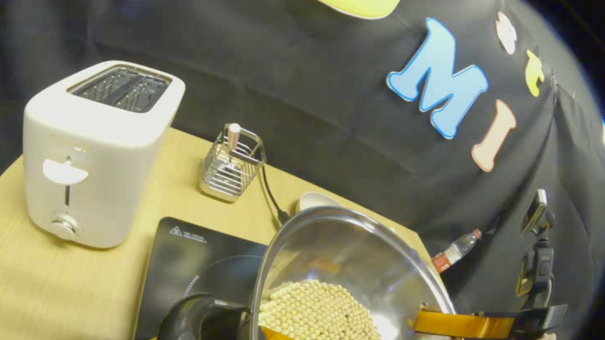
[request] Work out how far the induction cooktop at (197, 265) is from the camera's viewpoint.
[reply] 23.4 centimeters
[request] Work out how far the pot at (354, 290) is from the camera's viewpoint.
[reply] 28.2 centimeters
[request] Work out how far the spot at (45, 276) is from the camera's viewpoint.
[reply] 14.4 centimeters
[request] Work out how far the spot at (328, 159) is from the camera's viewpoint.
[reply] 72.9 centimeters
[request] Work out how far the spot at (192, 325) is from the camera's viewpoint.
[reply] 8.0 centimeters
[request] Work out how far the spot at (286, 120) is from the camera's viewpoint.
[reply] 62.2 centimeters
